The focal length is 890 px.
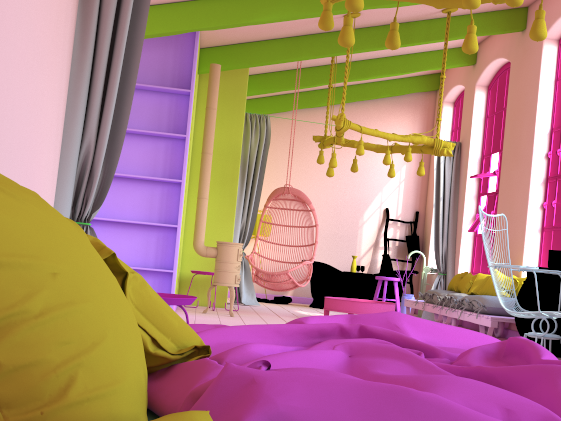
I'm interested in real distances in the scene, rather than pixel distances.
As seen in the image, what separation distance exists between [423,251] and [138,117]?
6875 mm

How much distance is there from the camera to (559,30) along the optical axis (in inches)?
403

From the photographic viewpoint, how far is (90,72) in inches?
187

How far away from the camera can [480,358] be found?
8.30 ft

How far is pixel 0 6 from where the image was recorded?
314cm

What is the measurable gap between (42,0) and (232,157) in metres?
7.75

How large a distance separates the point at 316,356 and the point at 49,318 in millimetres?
936

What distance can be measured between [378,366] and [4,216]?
110cm

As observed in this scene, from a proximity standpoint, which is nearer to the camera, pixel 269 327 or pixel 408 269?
pixel 269 327

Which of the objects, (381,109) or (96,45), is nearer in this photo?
(96,45)

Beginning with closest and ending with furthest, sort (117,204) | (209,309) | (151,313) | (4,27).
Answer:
(151,313), (4,27), (117,204), (209,309)

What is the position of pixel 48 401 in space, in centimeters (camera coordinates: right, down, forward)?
(-40, 33, 156)

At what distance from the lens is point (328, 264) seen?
48.9ft

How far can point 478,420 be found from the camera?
71.0 inches

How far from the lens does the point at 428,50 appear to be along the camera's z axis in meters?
12.9

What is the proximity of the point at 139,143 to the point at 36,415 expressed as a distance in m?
8.14

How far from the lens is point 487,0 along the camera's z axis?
17.5 feet

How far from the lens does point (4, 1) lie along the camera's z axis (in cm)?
318

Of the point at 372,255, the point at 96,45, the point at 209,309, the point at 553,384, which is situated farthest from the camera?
the point at 372,255

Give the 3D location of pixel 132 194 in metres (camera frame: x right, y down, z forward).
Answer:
(-1.55, -0.16, 9.51)

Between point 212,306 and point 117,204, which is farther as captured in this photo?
point 212,306

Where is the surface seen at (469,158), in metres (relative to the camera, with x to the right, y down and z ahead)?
(2.78, -0.76, 12.92)

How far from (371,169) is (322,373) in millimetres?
13282
